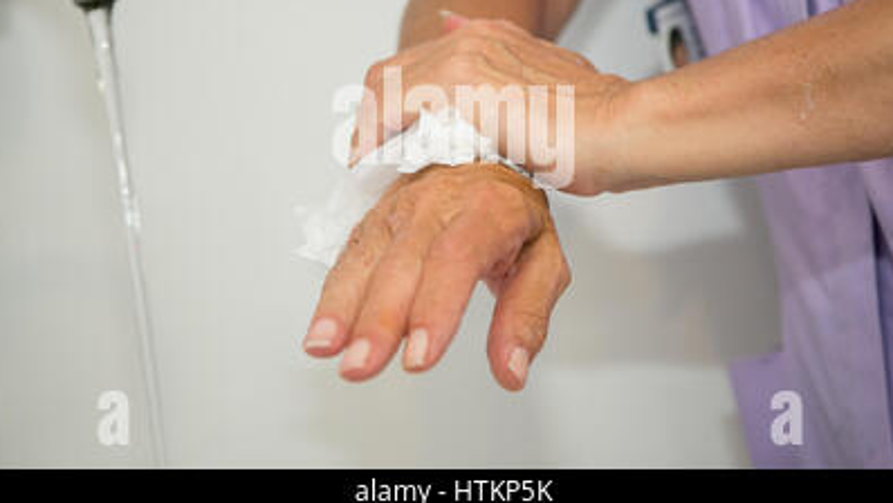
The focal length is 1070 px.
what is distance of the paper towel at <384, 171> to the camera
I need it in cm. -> Depth: 55.9cm.
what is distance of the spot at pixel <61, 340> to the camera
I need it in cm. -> Depth: 78.9cm.
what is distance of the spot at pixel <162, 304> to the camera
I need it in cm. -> Depth: 78.6cm.
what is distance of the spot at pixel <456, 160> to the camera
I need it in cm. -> Depth: 54.1cm.
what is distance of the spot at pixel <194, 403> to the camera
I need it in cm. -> Depth: 79.1cm.
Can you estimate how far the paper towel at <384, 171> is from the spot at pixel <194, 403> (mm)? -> Estimated: 329mm.
